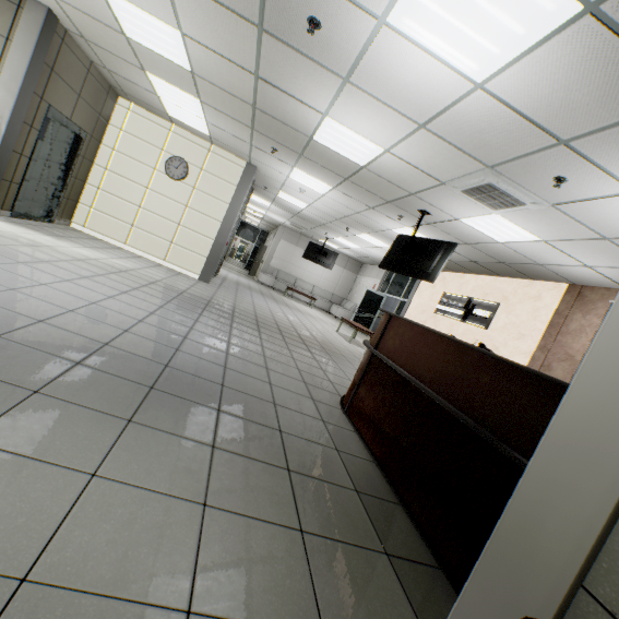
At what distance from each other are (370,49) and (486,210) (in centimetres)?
329

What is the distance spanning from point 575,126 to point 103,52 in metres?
7.17

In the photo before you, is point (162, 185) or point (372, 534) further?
point (162, 185)

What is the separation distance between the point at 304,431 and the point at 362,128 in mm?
3932

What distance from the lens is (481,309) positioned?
366 inches

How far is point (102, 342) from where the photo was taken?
2831mm

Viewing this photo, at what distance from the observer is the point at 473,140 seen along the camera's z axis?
3.87m

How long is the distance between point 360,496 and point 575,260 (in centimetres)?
586

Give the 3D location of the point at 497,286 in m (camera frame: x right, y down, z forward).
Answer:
(4.89, -0.60, 9.19)

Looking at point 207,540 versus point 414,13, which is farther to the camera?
point 414,13

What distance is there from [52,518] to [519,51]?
3.83 metres

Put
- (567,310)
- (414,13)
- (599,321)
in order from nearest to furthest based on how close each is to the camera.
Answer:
(414,13) < (599,321) < (567,310)

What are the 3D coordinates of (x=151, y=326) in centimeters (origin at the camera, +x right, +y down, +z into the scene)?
(-172, 19, 375)

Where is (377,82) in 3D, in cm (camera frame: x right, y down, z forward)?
(69, -233, 361)

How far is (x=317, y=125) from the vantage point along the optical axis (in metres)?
5.20

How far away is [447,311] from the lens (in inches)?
419

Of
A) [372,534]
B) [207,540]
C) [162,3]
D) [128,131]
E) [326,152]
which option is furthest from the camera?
[128,131]

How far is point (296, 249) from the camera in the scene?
1893 centimetres

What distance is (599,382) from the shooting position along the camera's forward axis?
3.96ft

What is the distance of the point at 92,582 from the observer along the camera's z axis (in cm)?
109

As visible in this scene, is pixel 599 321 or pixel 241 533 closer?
pixel 241 533

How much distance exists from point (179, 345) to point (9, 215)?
17.2 ft

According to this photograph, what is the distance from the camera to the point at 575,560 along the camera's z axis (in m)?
1.07
